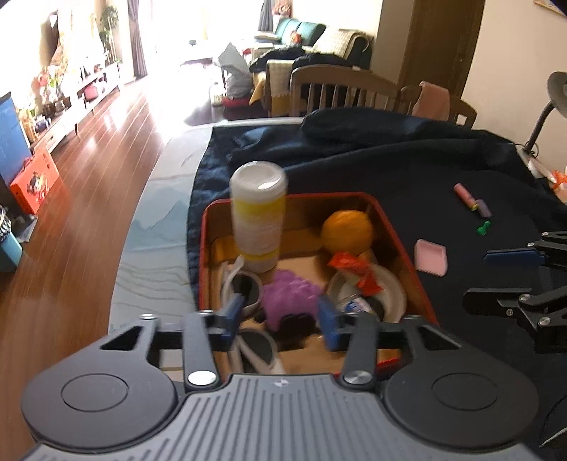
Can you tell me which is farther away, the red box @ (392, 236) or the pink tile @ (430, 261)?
pink tile
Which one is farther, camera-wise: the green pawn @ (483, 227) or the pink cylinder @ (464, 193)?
pink cylinder
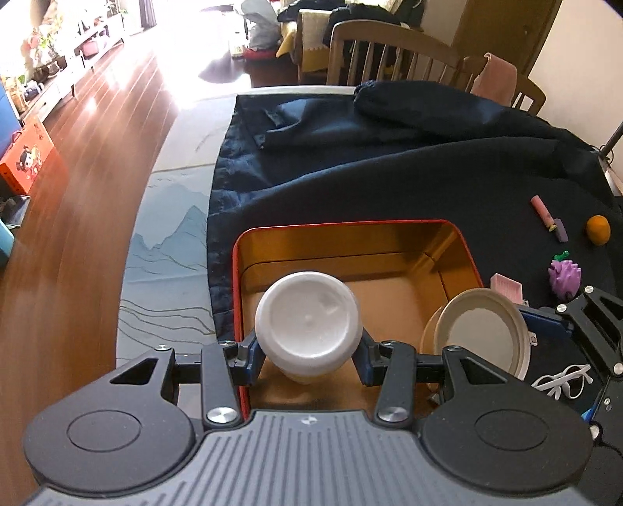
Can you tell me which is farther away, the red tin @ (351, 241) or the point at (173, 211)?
point at (173, 211)
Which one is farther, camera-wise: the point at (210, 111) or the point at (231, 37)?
point at (231, 37)
